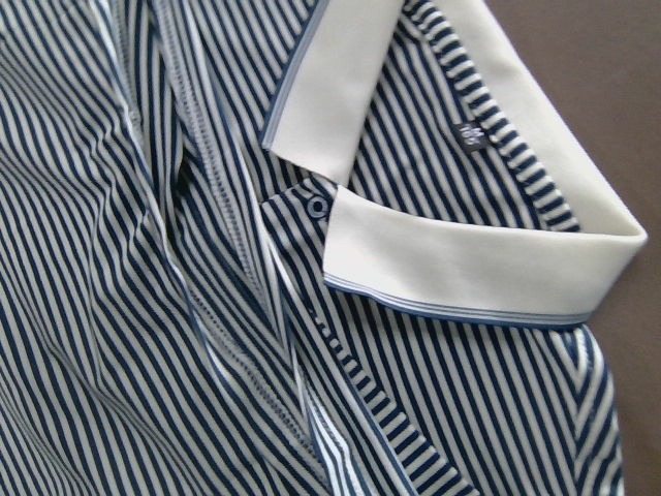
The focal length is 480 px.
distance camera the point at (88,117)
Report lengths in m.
0.258 m, roughly.
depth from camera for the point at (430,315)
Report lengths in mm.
Roughly 217 mm.
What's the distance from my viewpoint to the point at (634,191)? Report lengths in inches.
Roughly 8.1 in.
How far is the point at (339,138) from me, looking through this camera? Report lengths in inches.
It's roughly 9.0 in from the lens.
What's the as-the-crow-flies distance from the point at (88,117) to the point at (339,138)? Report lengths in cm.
That's roughly 14.0 cm.
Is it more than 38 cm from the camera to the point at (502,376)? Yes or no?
no
